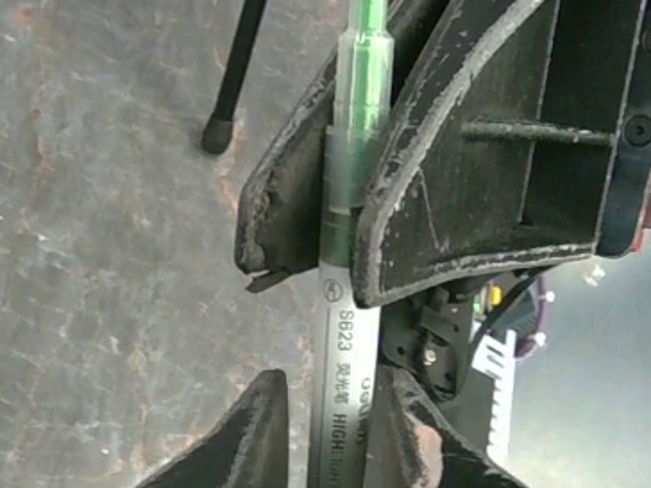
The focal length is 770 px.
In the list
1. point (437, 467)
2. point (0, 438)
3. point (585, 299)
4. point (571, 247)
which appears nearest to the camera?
point (437, 467)

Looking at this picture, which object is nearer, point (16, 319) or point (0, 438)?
point (0, 438)

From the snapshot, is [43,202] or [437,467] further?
[43,202]

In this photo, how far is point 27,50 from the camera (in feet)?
1.54

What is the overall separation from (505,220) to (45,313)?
31.0 centimetres

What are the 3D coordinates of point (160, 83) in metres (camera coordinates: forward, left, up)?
(0.514, 0.108, 0.105)

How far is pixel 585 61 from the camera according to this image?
15.3 centimetres

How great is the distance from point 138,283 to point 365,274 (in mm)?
350

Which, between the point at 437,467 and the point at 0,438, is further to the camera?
the point at 0,438

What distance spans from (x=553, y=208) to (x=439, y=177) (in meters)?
0.05

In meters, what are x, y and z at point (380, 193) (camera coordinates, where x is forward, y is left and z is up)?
(0.105, -0.007, 0.007)

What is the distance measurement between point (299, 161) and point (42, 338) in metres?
0.32

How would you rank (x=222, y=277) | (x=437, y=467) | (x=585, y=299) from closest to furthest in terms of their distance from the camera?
(x=437, y=467), (x=222, y=277), (x=585, y=299)

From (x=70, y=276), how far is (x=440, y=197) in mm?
335

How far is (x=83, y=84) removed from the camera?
1.574 ft

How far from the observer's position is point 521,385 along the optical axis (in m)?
0.56

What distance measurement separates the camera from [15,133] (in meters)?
0.44

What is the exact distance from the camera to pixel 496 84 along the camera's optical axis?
13.4 cm

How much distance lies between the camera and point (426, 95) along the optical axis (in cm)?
11.4

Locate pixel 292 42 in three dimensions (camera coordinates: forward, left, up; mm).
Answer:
(605, 25, 155)

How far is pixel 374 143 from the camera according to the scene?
111 mm

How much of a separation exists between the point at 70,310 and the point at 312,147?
329mm

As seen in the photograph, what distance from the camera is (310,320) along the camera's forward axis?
48.7 centimetres
